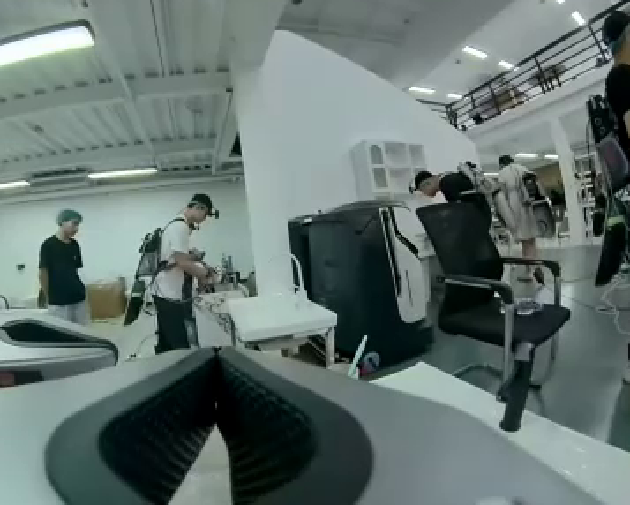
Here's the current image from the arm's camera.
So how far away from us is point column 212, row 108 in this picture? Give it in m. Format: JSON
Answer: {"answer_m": 2.86}
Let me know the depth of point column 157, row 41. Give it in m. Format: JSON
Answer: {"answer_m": 1.49}
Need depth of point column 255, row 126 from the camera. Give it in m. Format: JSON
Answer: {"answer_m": 1.93}
